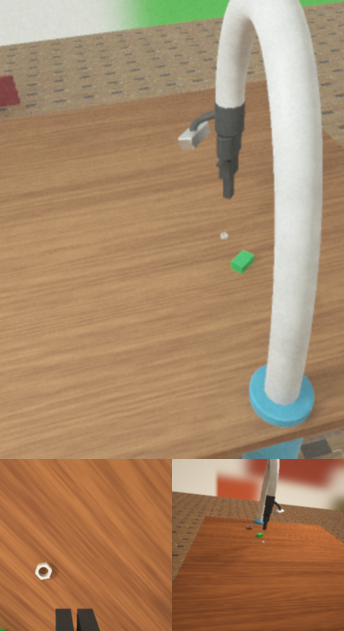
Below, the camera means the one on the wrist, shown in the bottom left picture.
camera depth of pixel x=84, y=577 - 22.0 centimeters
the nut at x=42, y=575 range from camera - 20.9 centimeters
distance from the nut at x=42, y=575 to pixel x=64, y=578 - 2.1 centimeters
pixel x=141, y=466 / pixel x=84, y=577 distance - 10.3 centimeters
